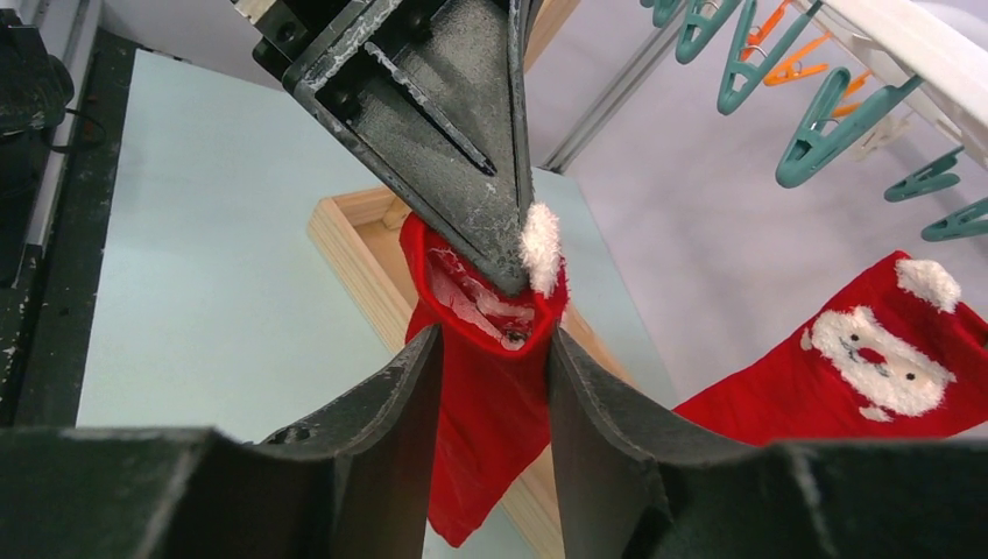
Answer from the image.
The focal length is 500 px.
forward reach from fingertips to the dangling teal plastic clothespin @ x=701, y=26: 24 centimeters
end effector to the sock @ x=876, y=373 axial: 3 centimeters
the dangling teal plastic clothespin @ x=701, y=26 horizontal side vs hand: Right
